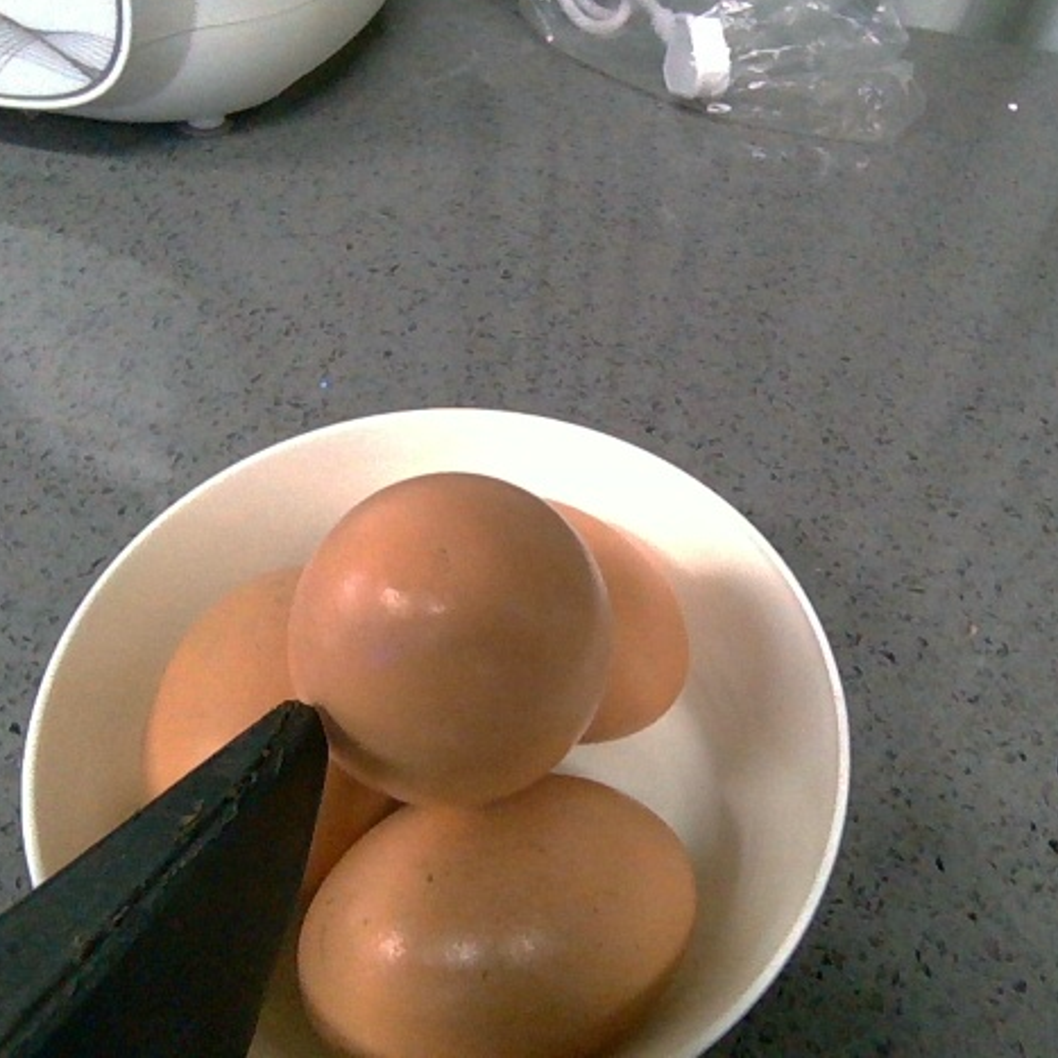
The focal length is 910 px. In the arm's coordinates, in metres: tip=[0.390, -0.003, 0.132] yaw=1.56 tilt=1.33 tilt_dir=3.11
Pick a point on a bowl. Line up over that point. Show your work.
Bowl: pixel (741, 764)
Going straight down, the gripper lands at: (640, 860)
Error right in the picture ≈ 0.020 m
Error up in the picture ≈ 0.025 m
Picture right, in the arm's axes = (cos(yaw), sin(yaw)) = (cos(1.56), sin(1.56)) = (0.011, 1.000)
Picture up, in the arm's axes = (-sin(yaw), cos(yaw)) = (-1.000, 0.011)
Move = error right × picture right + error up × picture up = 0.020 × (0.011, 1.000) + 0.025 × (-1.000, 0.011) = (-0.025, 0.020) m
New position = tip + move = (0.390, -0.003) + (-0.025, 0.020) = (0.365, 0.017) m
Length of the move = √((-0.025)² + 0.020²) = 0.032 m
Lined up to begin with (within 0.02 m)? 0.032 ≥ 0.02, so no
